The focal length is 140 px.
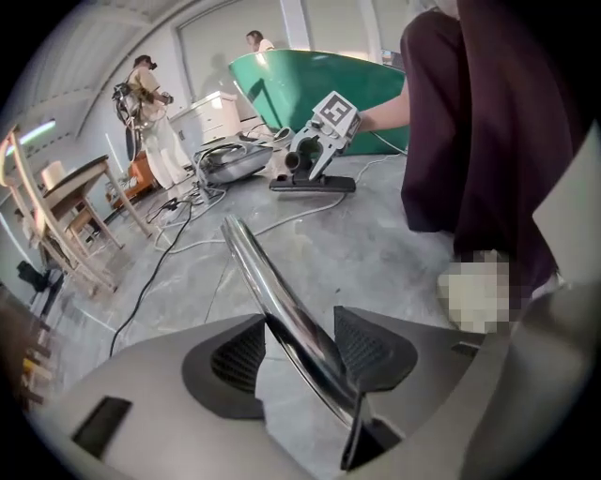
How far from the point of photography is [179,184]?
1.267 m

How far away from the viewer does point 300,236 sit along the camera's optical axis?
0.320 m

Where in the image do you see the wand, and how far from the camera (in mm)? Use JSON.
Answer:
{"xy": [273, 301], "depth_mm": 109}

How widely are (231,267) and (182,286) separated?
13.1 centimetres

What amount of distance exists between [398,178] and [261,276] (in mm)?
648

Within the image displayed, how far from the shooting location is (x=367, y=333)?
6.7 cm

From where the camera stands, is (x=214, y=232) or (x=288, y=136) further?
(x=288, y=136)

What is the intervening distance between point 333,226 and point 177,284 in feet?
1.298

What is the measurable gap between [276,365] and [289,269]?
15.7 centimetres

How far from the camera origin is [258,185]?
610 millimetres

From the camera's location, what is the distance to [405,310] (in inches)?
6.79

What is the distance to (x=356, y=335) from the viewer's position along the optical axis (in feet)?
0.251

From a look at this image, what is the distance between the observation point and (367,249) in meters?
0.264

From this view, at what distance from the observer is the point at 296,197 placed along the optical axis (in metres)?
0.459

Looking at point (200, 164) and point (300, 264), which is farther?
point (200, 164)

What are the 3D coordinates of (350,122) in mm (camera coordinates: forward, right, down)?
(221, 98, -233)

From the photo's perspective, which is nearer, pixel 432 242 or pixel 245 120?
pixel 432 242

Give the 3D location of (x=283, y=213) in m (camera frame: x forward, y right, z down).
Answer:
(0.402, -0.050, -0.081)
